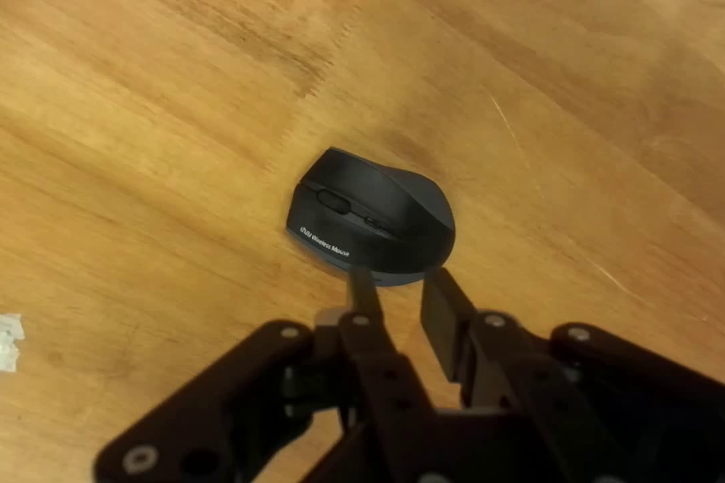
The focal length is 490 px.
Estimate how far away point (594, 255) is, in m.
0.34
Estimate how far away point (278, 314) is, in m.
0.30
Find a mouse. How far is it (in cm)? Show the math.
Location: (368, 217)
Opposite edges: (293, 196), (453, 246)
Size in pixels = sqrt((453 - 293)^2 + (246 - 196)^2) = 168 px
True size ≈ 9.8 cm
Depth = focal length * true size / size in pixels = 490 * 9.8 / 168 = 28.6 cm
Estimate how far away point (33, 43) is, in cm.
24.5
